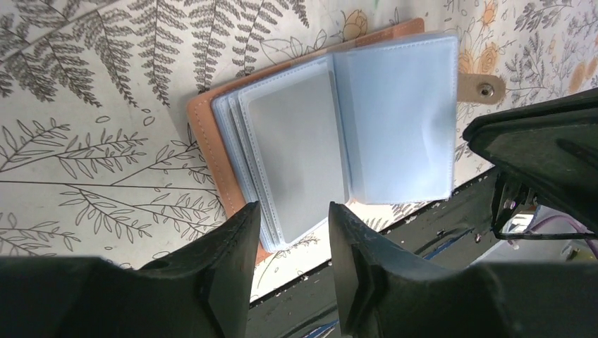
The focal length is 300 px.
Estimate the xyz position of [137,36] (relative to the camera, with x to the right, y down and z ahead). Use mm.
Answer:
(-64, -53, 118)

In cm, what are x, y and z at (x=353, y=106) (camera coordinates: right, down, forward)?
(2.9, -3.6, 16.4)

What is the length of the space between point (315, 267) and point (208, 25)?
0.168 metres

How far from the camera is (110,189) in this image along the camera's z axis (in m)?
0.130

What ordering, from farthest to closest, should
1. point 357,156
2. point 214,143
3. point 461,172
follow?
point 461,172 > point 357,156 > point 214,143

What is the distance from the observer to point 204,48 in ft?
0.436

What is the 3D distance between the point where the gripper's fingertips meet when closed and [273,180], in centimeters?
2.0

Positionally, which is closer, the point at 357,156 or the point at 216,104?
the point at 216,104

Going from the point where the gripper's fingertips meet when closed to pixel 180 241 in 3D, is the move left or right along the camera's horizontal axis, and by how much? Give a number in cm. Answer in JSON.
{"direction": "left", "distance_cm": 6.0}

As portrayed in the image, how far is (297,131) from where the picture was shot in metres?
0.155

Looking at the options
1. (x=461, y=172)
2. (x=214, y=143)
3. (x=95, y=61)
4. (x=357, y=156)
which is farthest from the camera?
(x=461, y=172)

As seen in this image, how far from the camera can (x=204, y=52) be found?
133 mm

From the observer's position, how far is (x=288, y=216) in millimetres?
170

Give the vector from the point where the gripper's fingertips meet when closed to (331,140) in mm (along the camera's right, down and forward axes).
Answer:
(19, -36, 21)

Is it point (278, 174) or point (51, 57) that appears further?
point (278, 174)

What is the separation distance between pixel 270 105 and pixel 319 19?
0.185ft

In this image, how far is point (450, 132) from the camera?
0.165 metres

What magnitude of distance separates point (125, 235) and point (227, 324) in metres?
0.088

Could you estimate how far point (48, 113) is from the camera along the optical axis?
11.1cm

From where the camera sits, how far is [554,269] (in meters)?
0.033

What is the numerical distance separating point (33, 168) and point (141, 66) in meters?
0.056

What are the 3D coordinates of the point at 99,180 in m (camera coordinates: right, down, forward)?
(-0.085, 0.004, 0.127)

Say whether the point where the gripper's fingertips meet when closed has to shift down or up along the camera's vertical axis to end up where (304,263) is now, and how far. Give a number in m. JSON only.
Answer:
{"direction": "down", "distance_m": 0.046}

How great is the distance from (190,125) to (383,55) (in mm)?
100

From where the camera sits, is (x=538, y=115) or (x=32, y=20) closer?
(x=32, y=20)

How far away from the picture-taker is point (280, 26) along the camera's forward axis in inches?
5.83

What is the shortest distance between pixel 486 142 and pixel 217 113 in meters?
0.128
